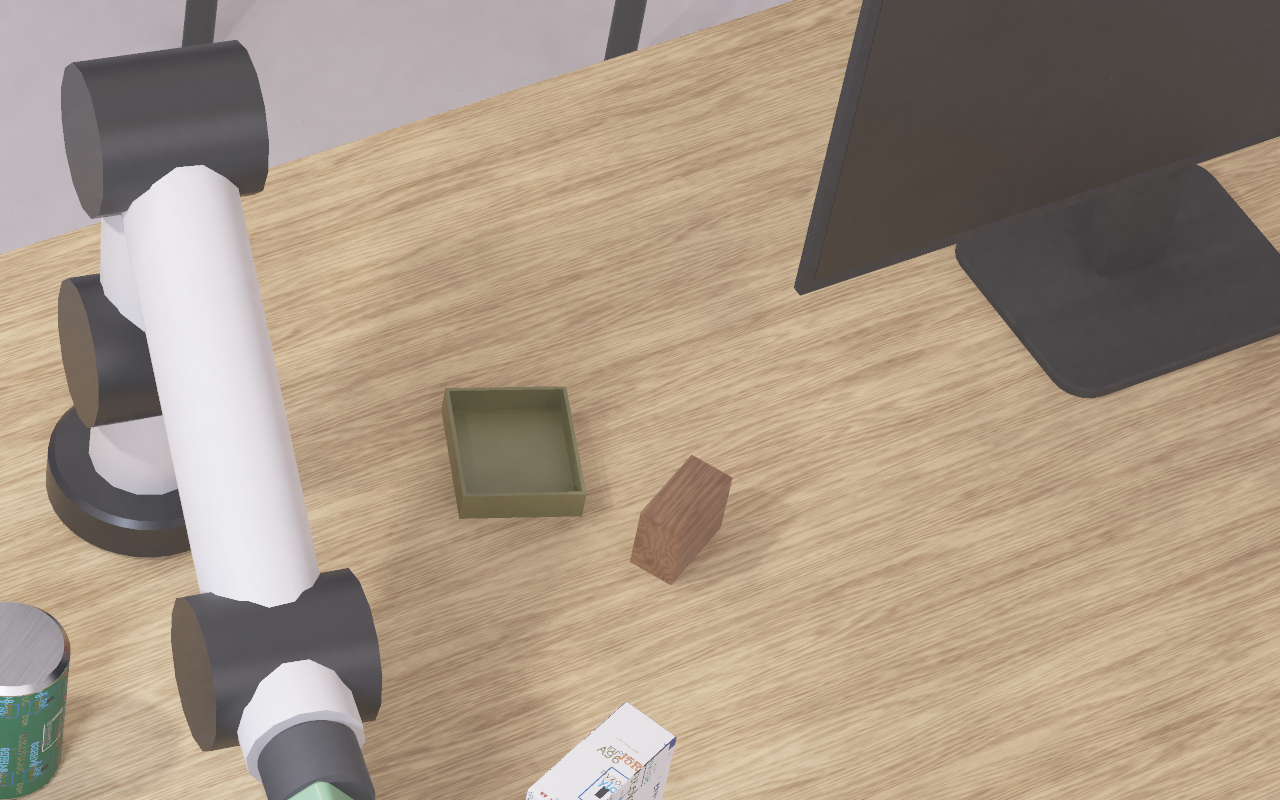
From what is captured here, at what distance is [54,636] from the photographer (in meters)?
2.95

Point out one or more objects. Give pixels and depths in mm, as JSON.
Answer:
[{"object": "tray", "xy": [513, 452], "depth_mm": 3251}]

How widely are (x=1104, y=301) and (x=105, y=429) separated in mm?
738

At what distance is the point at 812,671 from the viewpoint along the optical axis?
3163mm

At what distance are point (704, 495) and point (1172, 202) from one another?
1.468 feet

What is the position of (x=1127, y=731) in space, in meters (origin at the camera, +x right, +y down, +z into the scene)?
(0.316, 0.215, 3.167)

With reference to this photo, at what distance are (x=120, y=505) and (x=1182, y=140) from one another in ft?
2.54

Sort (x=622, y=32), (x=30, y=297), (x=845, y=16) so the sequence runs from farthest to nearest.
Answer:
(x=622, y=32), (x=845, y=16), (x=30, y=297)

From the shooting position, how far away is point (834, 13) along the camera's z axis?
11.790 ft

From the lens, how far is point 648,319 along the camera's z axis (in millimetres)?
3356

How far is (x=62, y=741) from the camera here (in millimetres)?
3038

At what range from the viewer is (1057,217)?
11.375 ft

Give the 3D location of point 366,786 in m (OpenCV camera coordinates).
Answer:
(-0.162, 0.228, 2.884)

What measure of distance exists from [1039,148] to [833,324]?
8.44 inches

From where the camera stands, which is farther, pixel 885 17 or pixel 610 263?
pixel 610 263

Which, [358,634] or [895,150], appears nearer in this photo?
[358,634]

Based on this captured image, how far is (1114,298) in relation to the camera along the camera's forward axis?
3420 millimetres

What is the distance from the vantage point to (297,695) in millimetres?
2897
